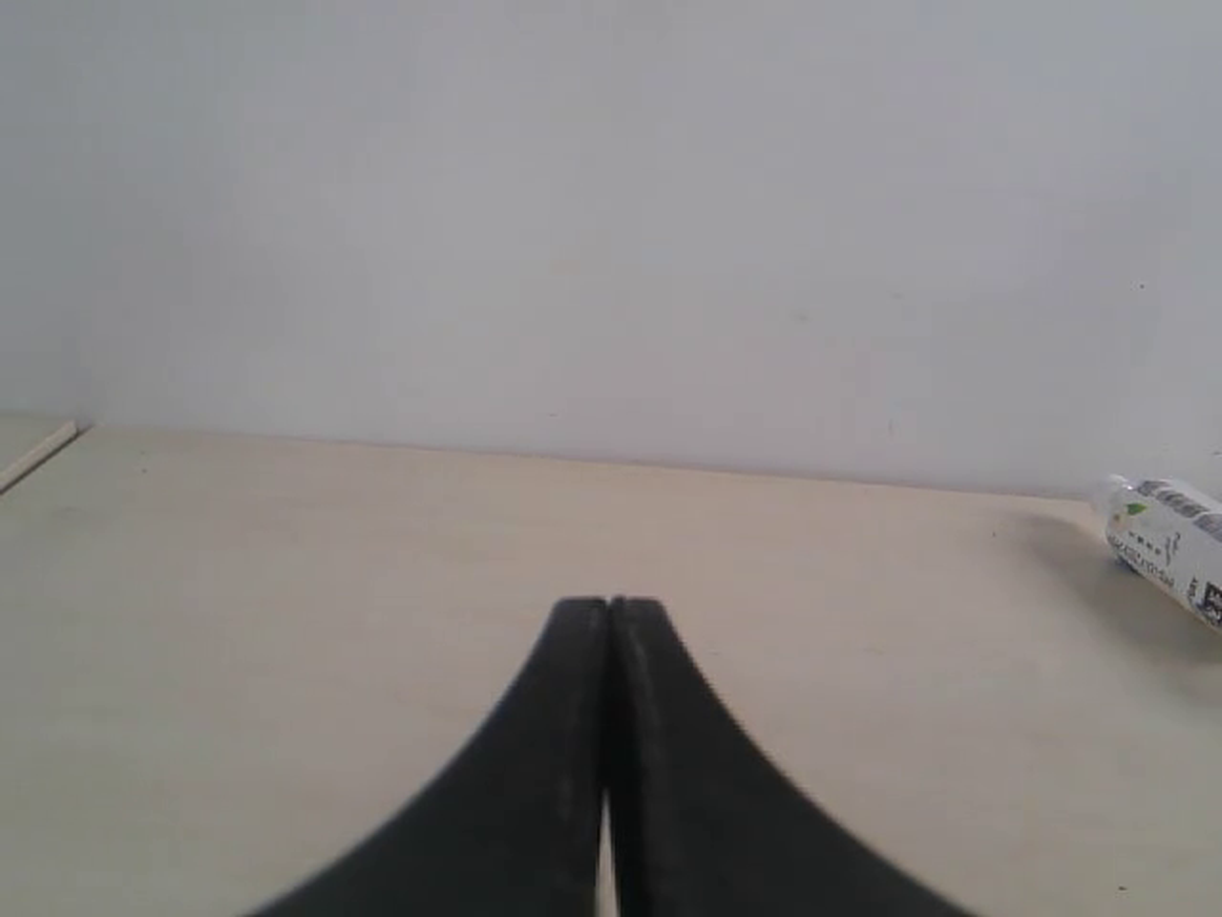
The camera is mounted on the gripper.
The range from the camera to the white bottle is 569 millimeters.
